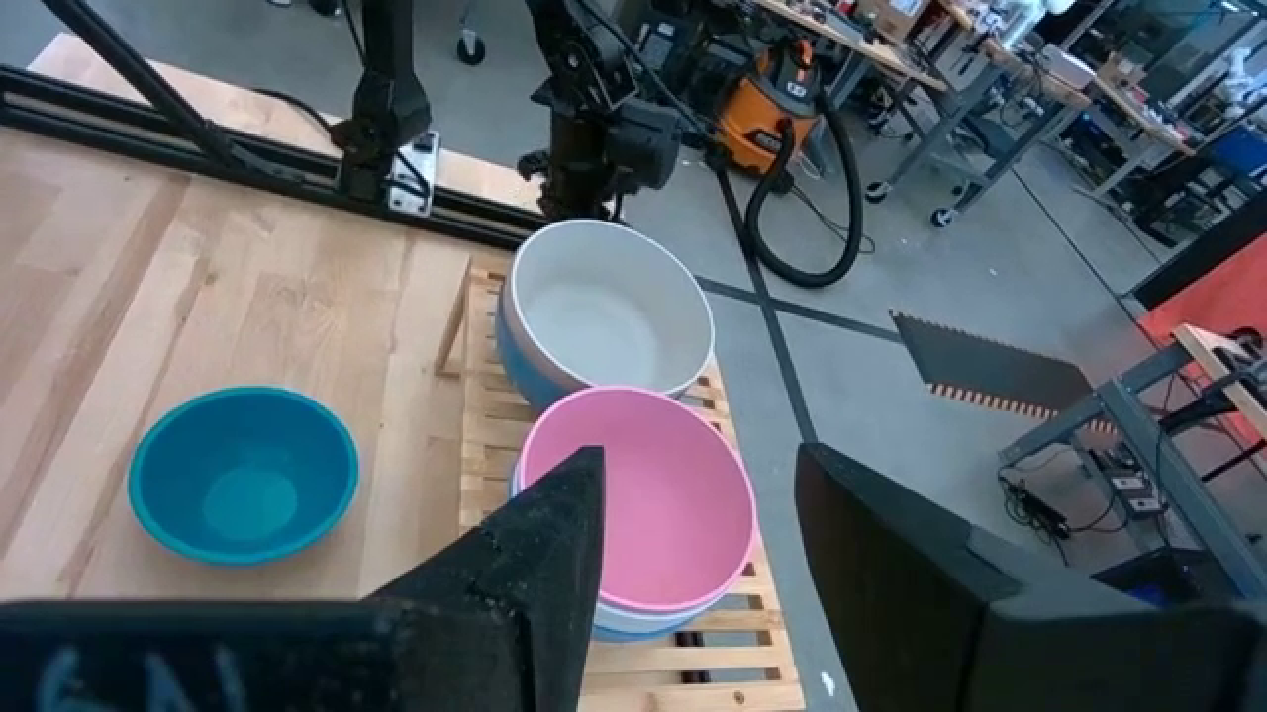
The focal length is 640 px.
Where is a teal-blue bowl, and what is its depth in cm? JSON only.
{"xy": [244, 461], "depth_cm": 55.2}
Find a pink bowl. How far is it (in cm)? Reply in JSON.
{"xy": [680, 533], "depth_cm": 41.7}
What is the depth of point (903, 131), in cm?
434.5
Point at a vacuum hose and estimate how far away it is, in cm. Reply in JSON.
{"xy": [745, 220], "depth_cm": 285.8}
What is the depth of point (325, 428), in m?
0.549
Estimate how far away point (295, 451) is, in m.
0.560
